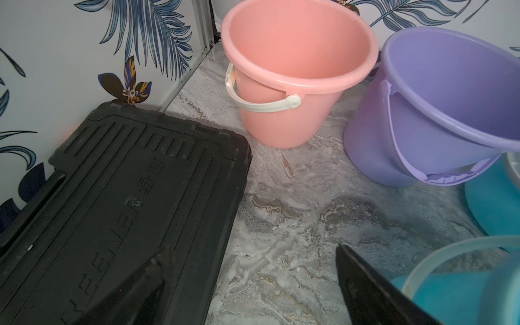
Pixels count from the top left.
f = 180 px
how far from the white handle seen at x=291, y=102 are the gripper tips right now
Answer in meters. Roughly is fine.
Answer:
The distance from the fingertips to the white handle seen at x=291, y=102 is 0.16 meters.
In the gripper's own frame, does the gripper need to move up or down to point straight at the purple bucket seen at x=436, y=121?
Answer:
For pointing at the purple bucket seen at x=436, y=121, the required vertical shift in gripper coordinates is up.
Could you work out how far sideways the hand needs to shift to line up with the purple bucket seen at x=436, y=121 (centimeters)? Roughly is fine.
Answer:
Measured sideways from the fingers, the position of the purple bucket seen at x=436, y=121 is 19 centimeters to the right.
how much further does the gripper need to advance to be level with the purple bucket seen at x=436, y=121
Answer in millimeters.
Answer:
For the fingertips to be even with the purple bucket seen at x=436, y=121, the arm must advance 122 millimeters.
